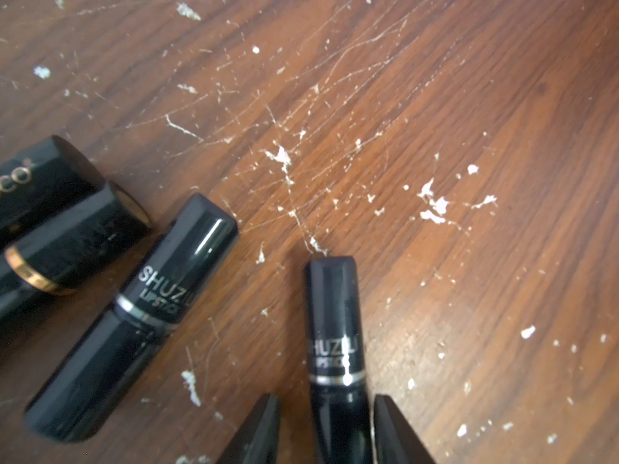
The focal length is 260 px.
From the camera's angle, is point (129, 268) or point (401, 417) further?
point (129, 268)

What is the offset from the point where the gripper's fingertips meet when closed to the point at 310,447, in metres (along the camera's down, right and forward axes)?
(0.019, -0.005, 0.002)

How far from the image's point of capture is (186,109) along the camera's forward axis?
112 millimetres

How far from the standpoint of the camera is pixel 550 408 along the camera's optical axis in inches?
4.17

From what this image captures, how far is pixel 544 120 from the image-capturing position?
0.427 feet

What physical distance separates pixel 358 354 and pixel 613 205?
0.154m

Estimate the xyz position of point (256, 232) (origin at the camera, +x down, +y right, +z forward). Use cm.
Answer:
(0.1, -2.1, 10.5)

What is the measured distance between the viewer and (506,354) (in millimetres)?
108

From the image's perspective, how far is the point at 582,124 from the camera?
0.133 metres

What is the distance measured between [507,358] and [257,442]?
0.110 metres

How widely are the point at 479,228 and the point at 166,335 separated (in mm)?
132

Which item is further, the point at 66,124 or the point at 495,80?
the point at 495,80

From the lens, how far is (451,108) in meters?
0.125

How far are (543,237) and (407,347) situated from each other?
84 millimetres

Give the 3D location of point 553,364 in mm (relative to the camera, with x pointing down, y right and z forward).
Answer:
(56, 112, 109)

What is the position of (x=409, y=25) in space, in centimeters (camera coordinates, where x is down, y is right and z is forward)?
(-9.2, 4.9, 13.0)

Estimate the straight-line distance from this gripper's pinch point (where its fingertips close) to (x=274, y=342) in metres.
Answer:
0.026

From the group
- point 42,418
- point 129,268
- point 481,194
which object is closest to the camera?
point 42,418

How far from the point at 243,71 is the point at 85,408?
0.124 metres

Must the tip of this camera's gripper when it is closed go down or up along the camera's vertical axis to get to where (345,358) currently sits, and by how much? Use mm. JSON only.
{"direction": "up", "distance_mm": 18}

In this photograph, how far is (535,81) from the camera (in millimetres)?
134

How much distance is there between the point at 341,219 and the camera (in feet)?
0.361

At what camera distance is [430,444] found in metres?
0.098

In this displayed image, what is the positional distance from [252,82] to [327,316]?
3.77 inches

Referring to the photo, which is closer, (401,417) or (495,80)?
(401,417)

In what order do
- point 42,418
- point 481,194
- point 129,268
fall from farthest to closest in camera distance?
1. point 481,194
2. point 129,268
3. point 42,418

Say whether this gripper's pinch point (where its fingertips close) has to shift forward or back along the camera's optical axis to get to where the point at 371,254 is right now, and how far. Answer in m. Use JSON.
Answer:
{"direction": "forward", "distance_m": 0.018}
